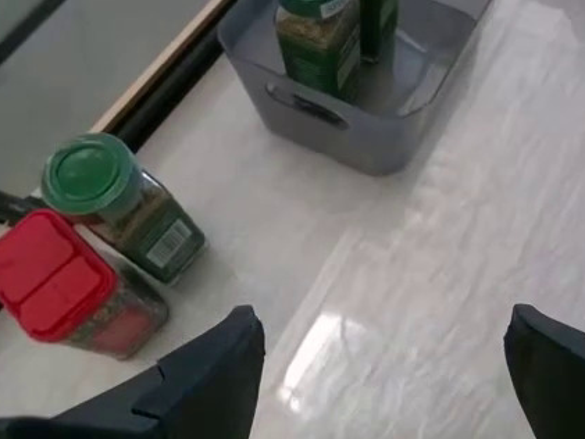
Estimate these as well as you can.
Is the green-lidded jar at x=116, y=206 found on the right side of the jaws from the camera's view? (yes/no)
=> No.
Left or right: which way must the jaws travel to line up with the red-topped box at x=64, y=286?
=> Left.
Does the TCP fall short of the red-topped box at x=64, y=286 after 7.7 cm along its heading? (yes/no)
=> Yes.
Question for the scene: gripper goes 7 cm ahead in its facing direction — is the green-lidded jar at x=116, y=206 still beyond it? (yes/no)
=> Yes.
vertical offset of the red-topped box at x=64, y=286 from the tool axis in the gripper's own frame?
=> Down 3.6 cm.
